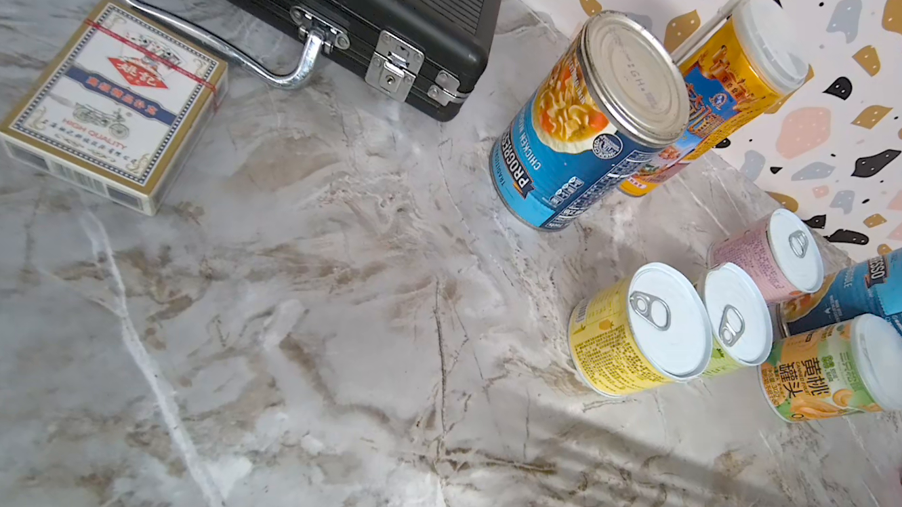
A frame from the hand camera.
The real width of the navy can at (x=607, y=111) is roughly 7.9 centimetres.
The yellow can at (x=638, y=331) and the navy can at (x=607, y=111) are 12.2 centimetres apart.
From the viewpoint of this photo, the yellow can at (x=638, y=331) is 28.2 centimetres away.
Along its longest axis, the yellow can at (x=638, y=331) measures 9.5 centimetres.
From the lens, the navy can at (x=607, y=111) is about 25.4 centimetres away.
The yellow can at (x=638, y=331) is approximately 6.8 centimetres in width.
